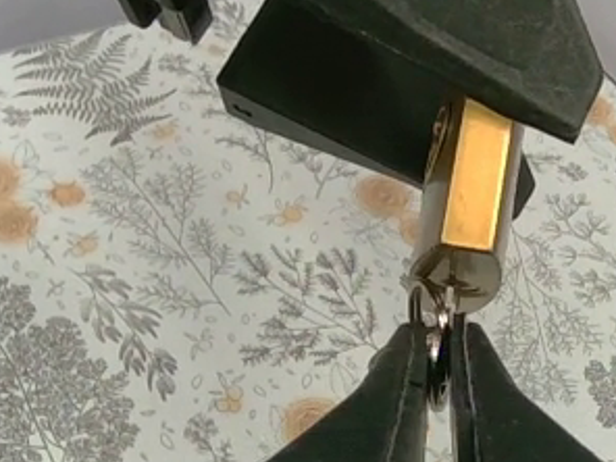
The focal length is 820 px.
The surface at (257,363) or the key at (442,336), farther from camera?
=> the surface at (257,363)
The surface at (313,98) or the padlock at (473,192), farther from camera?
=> the surface at (313,98)
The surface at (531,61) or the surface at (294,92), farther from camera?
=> the surface at (294,92)
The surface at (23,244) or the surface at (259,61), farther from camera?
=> the surface at (23,244)
